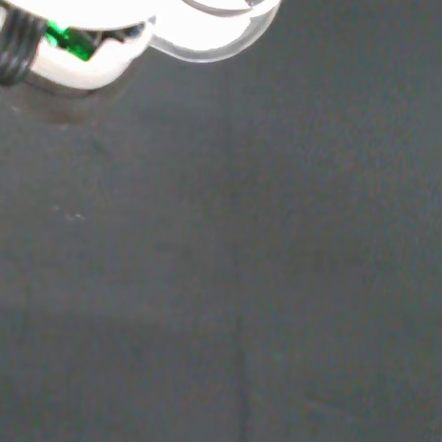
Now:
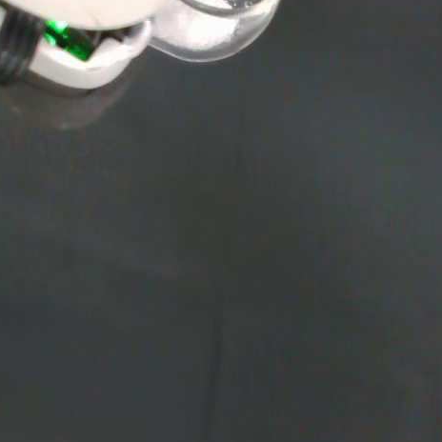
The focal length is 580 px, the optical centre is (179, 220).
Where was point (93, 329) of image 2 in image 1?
[70, 409]
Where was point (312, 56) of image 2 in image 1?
[308, 38]
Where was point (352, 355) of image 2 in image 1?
[424, 378]
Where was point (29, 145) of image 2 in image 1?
out of view
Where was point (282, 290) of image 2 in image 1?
[314, 313]
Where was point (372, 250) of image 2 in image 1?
[426, 242]
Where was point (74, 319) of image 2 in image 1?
[44, 401]
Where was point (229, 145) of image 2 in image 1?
[218, 157]
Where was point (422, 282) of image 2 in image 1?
out of view
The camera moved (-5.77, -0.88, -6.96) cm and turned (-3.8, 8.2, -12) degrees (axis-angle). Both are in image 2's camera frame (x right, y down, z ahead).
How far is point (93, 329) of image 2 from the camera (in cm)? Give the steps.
Same point in image 1: (70, 409)
Lens distortion: small
Without the rotation = (70, 409) rotated by (3.8, -8.2, 12) degrees = (-50, 339)
Disparity in x = -50 − 93 = -143 px
Pixels from centre = -50 − 179 = -229 px
Depth = (focal length × move right − pixels from centre × move ahead) ÷ disparity = (580 × (-5.77) − (-229) × (-6.96)) ÷ (-143) = (-3346.6 − 1593.84) ÷ (-143) = -4940.44 ÷ (-143) = 34.5 cm
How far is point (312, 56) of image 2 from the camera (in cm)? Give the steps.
Same point in image 1: (308, 38)
Lens distortion: small
Without the rotation = (308, 38) rotated by (3.8, -8.2, 12) degrees = (264, 23)
Disparity in x = 264 − 312 = -48 px
Pixels from centre = 264 − 179 = 85 px
Depth = (focal length × move right − pixels from centre × move ahead) ÷ disparity = (580 × (-5.77) − 85 × (-6.96)) ÷ (-48) = (-3346.6 − (-591.6)) ÷ (-48) = -2755 ÷ (-48) = 57.4 cm
